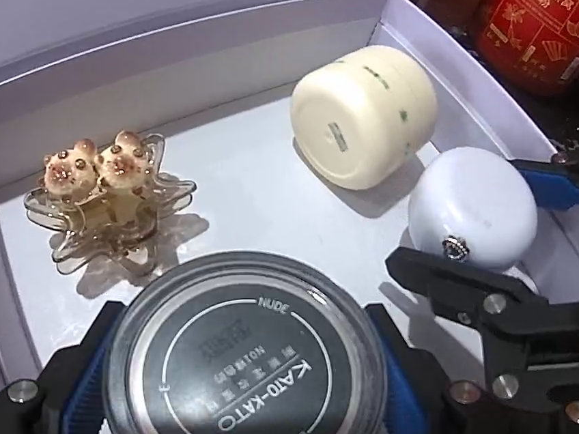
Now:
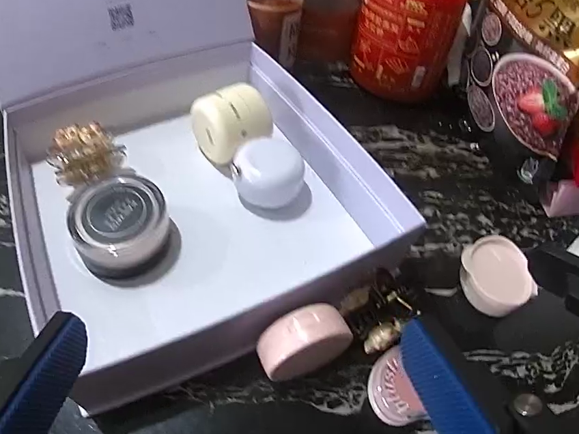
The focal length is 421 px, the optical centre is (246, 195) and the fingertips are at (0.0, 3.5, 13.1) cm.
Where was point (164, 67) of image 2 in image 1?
[256, 17]
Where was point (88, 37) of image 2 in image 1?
out of view
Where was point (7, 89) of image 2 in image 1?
out of view
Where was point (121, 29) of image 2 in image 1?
out of view
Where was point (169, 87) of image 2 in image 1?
[259, 51]
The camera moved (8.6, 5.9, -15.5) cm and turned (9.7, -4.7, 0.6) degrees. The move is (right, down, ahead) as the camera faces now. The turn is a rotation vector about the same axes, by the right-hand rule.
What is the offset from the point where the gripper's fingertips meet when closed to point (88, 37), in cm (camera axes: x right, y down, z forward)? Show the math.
Match in image 1: out of view, so can't triangulate
Depth ~ 29.7 cm
Right of the camera ~ -12.4 cm
Down from the camera ~ -12.4 cm
Offset = (right, down, depth) - fingertips = (-12.4, -12.4, 29.7) - (0.0, 3.5, 13.1) = (-12.4, -15.9, 16.6) cm
Between the fingers? no
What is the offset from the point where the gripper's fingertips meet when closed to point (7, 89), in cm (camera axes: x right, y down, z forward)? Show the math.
Match in image 1: out of view, so can't triangulate
Depth ~ 27.9 cm
Right of the camera ~ -18.5 cm
Down from the camera ~ -8.2 cm
Offset = (right, down, depth) - fingertips = (-18.5, -8.2, 27.9) - (0.0, 3.5, 13.1) = (-18.5, -11.7, 14.8) cm
Between the fingers? no
